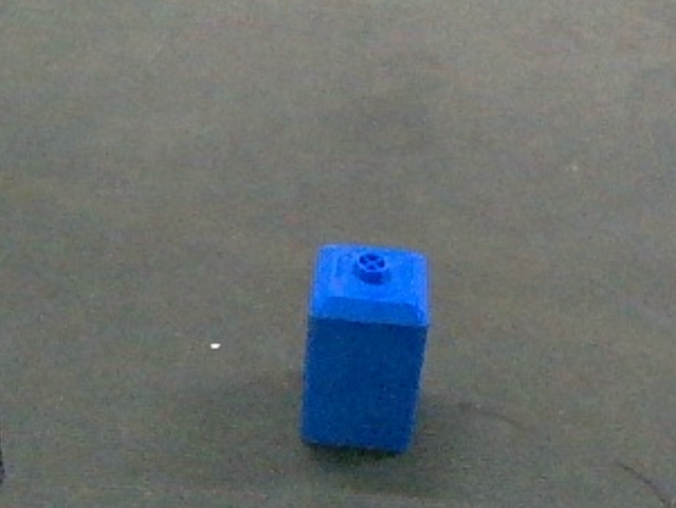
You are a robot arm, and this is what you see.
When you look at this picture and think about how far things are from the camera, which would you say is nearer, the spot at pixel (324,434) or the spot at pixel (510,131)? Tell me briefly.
The spot at pixel (324,434) is closest.
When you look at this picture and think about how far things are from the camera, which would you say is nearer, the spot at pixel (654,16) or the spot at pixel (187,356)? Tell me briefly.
The spot at pixel (187,356) is closest.
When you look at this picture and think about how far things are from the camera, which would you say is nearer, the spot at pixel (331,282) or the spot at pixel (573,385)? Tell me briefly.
The spot at pixel (331,282) is closest.
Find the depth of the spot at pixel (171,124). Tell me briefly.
About 23.9 in.
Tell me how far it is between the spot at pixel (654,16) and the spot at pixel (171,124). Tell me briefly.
They're about 20.3 in apart.
